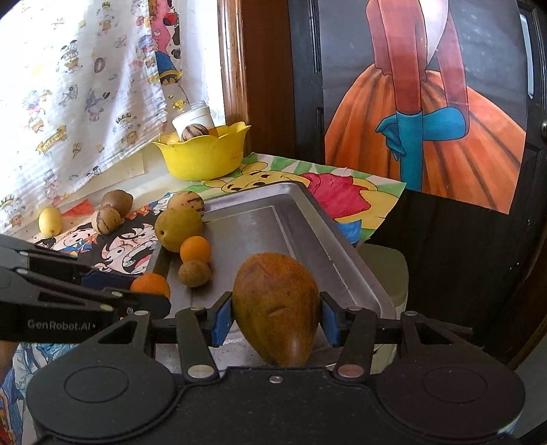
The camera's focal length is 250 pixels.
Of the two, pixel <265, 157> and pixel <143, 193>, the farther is pixel <265, 157>.
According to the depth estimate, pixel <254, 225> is 31.9 centimetres from the camera.
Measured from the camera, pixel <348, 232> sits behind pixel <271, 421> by 21.6 centimetres.
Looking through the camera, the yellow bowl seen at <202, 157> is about 45.4 centimetres away.
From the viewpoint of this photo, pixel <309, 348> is 11.5 centimetres away.
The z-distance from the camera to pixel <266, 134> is 66.6 centimetres.
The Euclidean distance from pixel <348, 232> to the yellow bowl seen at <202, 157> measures 32.6 centimetres.
